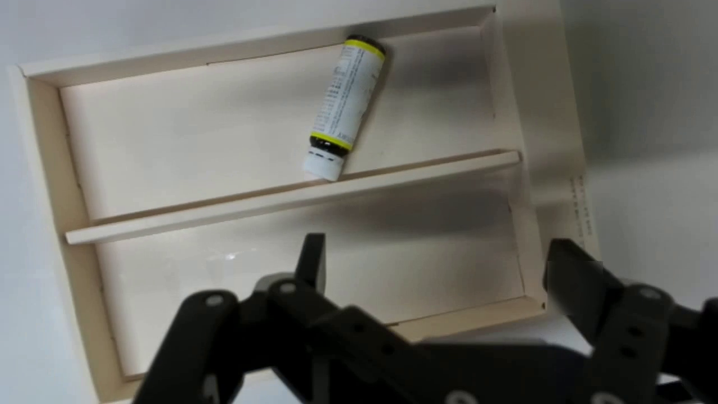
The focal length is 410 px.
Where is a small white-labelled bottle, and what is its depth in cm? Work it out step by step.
Pixel: (348, 95)
Opposite edges: (317, 178), (370, 39)
Span in pixels = sqrt((370 - 317)**2 + (178 - 39)**2) = 149 px
Real span ~ 8.5 cm
Depth = focal length * real span / span in pixels = 410 * 8.5 / 149 = 23.4 cm
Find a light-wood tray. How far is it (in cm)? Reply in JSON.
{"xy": [292, 196], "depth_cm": 22.8}
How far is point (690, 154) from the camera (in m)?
0.27
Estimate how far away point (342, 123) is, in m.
0.23
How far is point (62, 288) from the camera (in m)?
0.21
